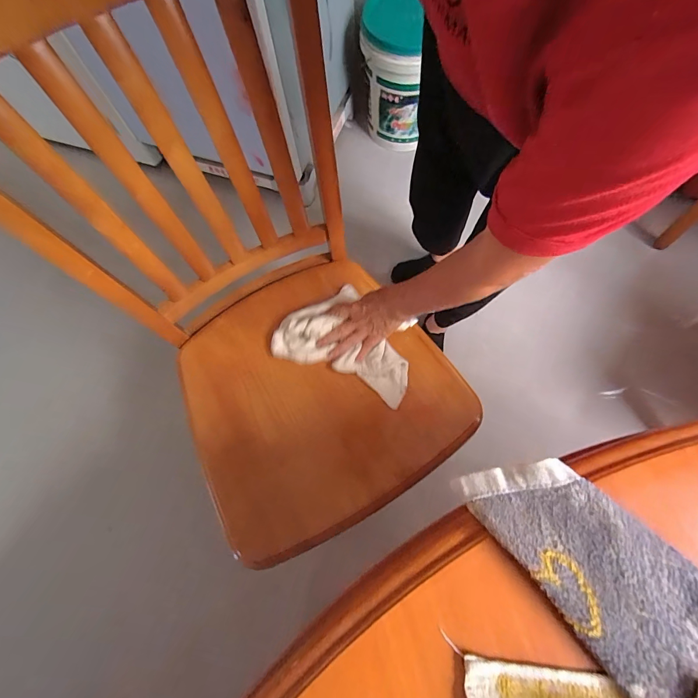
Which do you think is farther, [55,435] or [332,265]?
[55,435]

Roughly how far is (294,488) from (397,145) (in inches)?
47.81

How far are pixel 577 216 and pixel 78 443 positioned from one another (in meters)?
1.831

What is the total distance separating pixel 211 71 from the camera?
0.376 metres

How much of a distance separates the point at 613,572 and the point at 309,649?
181mm

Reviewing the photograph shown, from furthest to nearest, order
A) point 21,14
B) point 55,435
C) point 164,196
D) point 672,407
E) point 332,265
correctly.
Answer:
point 55,435, point 672,407, point 332,265, point 164,196, point 21,14

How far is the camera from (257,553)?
1.675ft

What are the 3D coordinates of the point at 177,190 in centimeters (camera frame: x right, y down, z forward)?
(-22.2, -20.6, 46.6)

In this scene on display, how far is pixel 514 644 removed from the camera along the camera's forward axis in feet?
0.679

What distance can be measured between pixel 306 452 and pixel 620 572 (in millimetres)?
416

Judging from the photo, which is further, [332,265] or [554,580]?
[332,265]

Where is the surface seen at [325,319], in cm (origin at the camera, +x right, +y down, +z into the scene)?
(-3.8, -4.8, 57.7)

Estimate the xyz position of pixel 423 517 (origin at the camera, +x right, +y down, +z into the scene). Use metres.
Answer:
(0.214, 0.487, 1.048)

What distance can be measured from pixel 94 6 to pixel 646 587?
59.0 cm

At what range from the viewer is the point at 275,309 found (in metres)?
0.647

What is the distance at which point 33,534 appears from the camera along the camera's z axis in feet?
3.797

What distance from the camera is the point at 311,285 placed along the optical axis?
25.80 inches

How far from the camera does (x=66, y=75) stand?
1.088 ft

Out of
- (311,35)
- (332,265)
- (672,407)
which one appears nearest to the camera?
(311,35)

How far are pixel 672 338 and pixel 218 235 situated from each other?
1.500 metres

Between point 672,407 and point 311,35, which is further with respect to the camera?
point 672,407

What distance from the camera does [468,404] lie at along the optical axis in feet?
1.862

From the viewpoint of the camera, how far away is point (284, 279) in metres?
0.663
